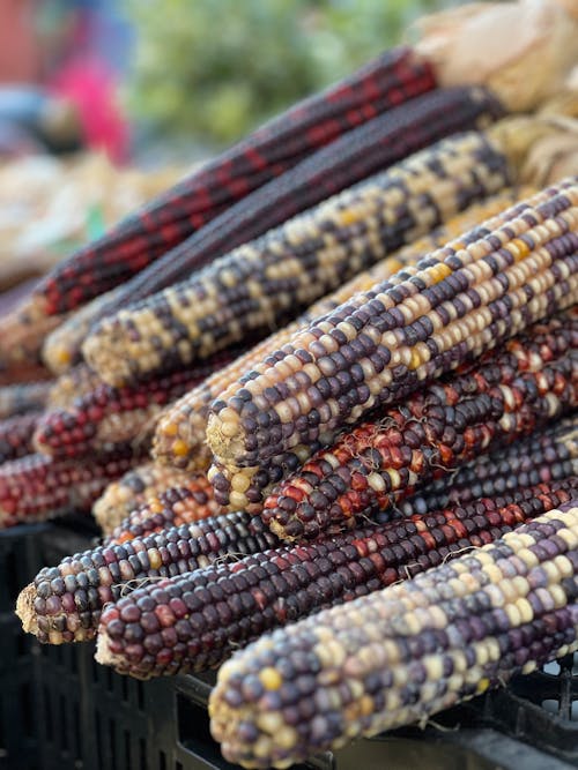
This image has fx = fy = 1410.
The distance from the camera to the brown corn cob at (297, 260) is 54.9 centimeters.
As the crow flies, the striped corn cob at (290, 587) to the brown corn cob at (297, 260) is 16.7 centimeters.
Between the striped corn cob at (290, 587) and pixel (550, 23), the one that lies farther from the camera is pixel (550, 23).
